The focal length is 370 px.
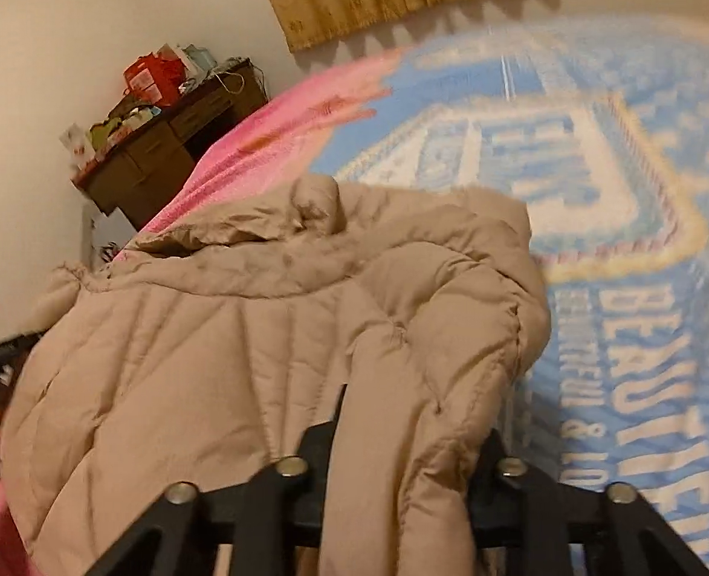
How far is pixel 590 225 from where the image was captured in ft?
0.65

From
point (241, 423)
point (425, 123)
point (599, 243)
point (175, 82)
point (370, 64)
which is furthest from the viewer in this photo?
point (175, 82)

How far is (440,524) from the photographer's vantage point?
6.2 cm

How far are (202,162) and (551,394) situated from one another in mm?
795

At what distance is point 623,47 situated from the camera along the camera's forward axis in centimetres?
43.6

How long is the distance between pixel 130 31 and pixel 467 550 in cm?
278.1

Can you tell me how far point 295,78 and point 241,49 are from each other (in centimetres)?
43.0

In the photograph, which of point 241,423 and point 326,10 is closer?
point 241,423

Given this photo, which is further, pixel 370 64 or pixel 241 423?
pixel 370 64

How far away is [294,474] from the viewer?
0.242 ft

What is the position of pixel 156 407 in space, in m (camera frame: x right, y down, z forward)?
(-0.103, 0.059, 0.167)

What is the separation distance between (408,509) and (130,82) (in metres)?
2.46

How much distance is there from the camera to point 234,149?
698 mm

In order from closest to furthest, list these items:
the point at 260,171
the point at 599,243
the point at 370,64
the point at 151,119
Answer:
the point at 599,243, the point at 260,171, the point at 370,64, the point at 151,119

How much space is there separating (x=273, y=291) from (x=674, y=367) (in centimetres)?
21.3

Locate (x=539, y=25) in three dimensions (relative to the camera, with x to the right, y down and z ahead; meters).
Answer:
(0.476, -0.728, 0.743)

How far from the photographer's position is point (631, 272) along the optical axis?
0.528 ft

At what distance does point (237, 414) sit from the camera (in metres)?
0.16

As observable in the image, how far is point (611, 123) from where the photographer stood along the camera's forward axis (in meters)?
0.27

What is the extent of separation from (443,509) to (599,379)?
0.11 metres

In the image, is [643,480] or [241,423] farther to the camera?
[241,423]

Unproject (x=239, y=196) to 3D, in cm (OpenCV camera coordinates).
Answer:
(-15.3, -12.0, 46.9)

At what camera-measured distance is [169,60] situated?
5.710 feet
